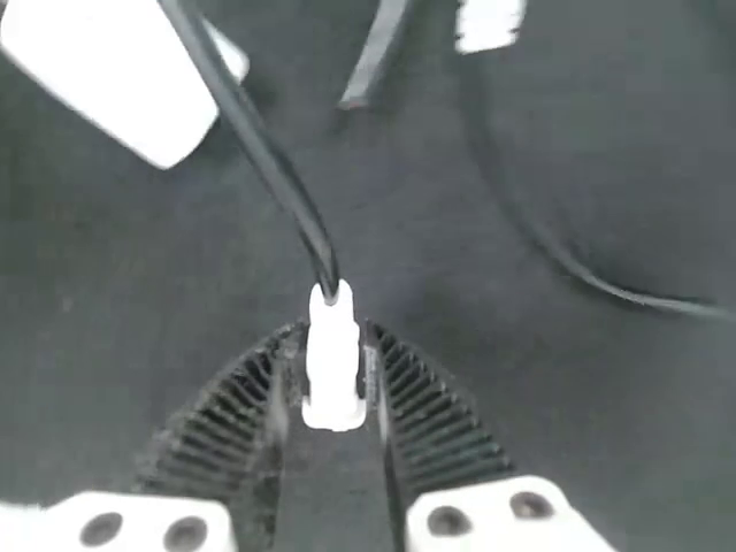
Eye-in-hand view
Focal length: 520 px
Prompt: Point (524, 131) is how far from point (431, 176) in cm?
Response: 3 cm.

Prompt: Pick the nearer of point (641, 405) and point (431, 176).
Response: Point (431, 176).

Prompt: What's the depth of point (485, 167) in this frame in cm?
Response: 16 cm.

Prompt: At what distance from the camera does point (660, 255) appear in cm?
Response: 18 cm.

Prompt: How far away does point (507, 360) sit from the point where this was shot in cm?
Response: 19 cm.

Prompt: Compute the depth of point (524, 131) in camera coordinates. I need it in cm.
Response: 16 cm.

